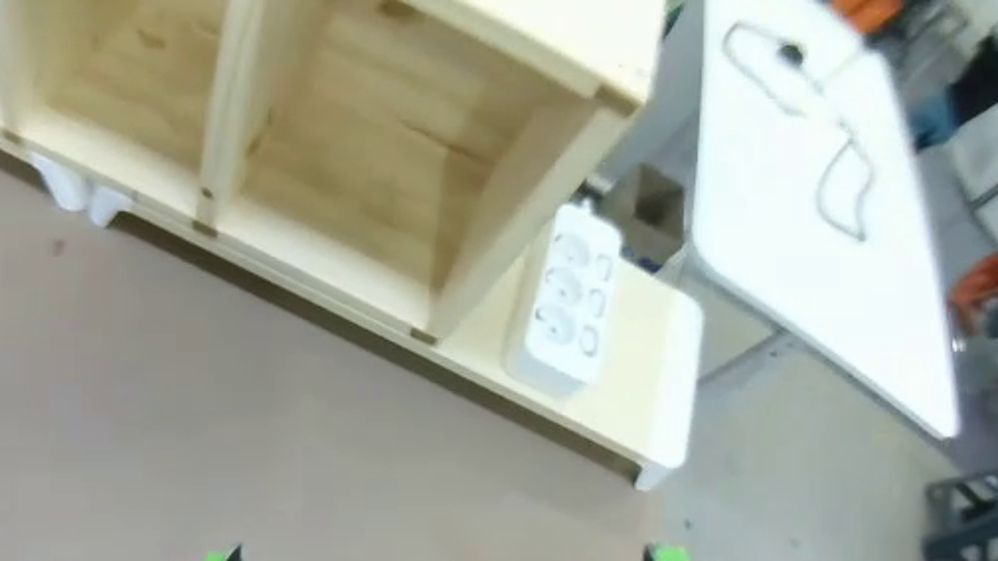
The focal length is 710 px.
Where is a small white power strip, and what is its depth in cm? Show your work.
Pixel: (558, 330)
Edge pixels: (518, 292), (609, 309)
Apparent size = √((609 − 518)² + (309 − 292)²) = 93 px
Real size ≈ 8.0 cm
Distance = focal length × real size ÷ apparent size = 710 × 8.0 ÷ 93 = 61.1 cm
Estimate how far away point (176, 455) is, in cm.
51.1
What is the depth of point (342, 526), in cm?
53.6
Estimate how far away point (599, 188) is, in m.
2.197
